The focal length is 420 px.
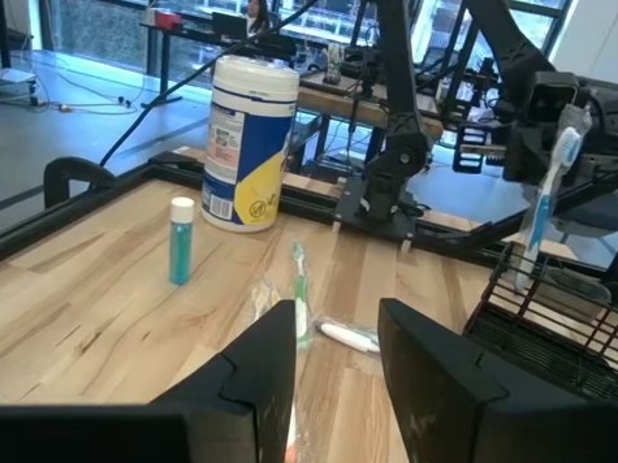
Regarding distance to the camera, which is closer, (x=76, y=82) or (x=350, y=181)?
(x=350, y=181)

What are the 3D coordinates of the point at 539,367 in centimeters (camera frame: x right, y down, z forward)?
(23.1, 13.7, 42.2)

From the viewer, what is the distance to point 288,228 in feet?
2.023

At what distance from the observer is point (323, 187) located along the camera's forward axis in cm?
79.1

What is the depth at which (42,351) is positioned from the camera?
334 mm

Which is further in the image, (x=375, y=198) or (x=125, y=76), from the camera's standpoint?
(x=125, y=76)

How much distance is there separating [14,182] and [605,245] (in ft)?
13.209

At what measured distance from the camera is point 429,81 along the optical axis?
240.7 cm

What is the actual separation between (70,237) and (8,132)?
10.739 feet

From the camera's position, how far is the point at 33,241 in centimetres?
45.6

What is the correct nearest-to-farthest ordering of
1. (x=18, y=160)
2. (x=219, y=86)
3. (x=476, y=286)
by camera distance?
(x=219, y=86), (x=476, y=286), (x=18, y=160)

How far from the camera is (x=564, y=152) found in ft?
1.366

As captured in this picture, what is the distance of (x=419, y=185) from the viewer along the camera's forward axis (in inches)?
141.58

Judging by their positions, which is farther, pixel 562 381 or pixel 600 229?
pixel 600 229

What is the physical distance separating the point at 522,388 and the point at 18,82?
15.006 feet

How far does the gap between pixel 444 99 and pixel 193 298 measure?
206.6cm

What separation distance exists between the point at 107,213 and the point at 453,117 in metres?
1.896

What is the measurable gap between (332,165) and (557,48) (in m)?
2.507

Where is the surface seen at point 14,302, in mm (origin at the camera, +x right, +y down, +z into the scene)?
(-267, 64, 375)

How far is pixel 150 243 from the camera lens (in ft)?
1.660

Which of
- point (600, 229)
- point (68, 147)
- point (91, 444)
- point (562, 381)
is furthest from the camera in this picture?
point (68, 147)

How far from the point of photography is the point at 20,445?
3.4cm

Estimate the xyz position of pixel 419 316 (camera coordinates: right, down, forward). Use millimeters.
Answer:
(24, 19, 93)
